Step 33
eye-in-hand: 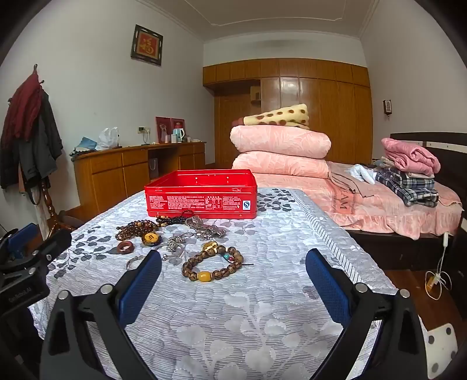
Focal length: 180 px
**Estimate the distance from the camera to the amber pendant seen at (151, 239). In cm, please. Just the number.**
27.3

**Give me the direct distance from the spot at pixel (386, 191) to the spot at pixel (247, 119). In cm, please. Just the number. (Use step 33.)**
101.8

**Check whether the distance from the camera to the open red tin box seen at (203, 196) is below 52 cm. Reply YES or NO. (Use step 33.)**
YES

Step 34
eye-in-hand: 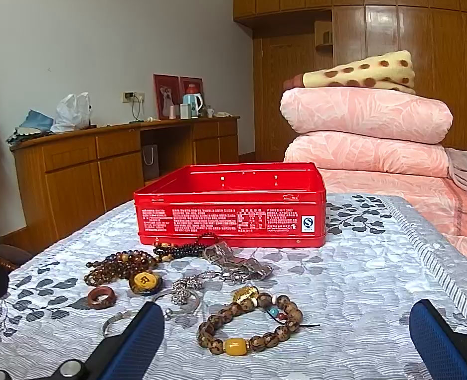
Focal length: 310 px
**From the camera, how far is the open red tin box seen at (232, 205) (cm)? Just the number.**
36.0

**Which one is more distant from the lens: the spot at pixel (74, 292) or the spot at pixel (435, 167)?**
spot at pixel (435, 167)

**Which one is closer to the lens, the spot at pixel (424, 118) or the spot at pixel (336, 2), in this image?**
spot at pixel (424, 118)

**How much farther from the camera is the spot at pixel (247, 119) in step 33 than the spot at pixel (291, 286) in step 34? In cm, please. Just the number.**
87.6

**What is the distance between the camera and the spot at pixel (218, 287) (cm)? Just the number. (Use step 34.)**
28.3

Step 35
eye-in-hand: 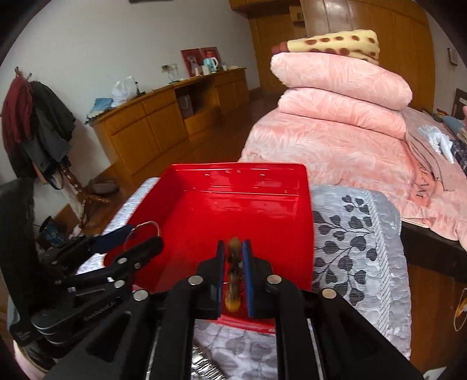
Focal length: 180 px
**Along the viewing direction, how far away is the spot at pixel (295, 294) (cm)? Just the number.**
6.7

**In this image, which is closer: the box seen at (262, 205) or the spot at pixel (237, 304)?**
spot at pixel (237, 304)

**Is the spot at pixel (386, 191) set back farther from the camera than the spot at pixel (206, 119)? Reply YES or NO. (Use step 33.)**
NO

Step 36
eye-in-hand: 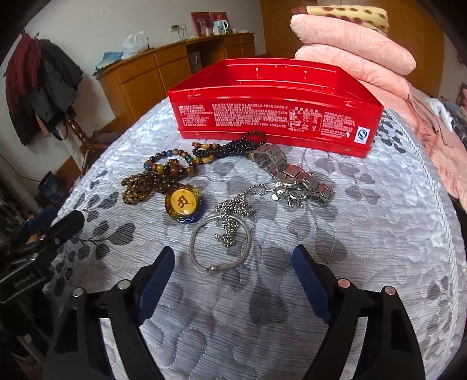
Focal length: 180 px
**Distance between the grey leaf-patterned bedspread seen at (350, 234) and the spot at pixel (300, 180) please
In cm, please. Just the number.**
6.2

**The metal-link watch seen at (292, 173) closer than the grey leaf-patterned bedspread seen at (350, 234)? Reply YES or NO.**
NO

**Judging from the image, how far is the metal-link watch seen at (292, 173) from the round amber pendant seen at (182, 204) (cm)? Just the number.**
9.8

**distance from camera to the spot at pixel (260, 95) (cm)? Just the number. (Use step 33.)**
327.8

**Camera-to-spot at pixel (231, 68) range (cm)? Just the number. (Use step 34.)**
389.9

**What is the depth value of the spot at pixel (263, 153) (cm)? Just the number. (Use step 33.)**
111.3

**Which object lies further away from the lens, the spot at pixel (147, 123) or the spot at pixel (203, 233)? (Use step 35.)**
spot at pixel (147, 123)

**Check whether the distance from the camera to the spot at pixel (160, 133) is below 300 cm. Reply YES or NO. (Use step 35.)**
YES

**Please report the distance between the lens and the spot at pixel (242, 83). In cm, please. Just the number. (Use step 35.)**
230.9

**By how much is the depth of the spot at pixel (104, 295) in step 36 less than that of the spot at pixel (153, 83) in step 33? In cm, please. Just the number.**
216.4

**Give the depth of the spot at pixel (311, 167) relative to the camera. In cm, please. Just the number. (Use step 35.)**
61.2

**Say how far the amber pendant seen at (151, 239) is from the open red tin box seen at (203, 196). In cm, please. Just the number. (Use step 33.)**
13.4

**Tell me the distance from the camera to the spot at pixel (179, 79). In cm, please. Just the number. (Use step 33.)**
276.1

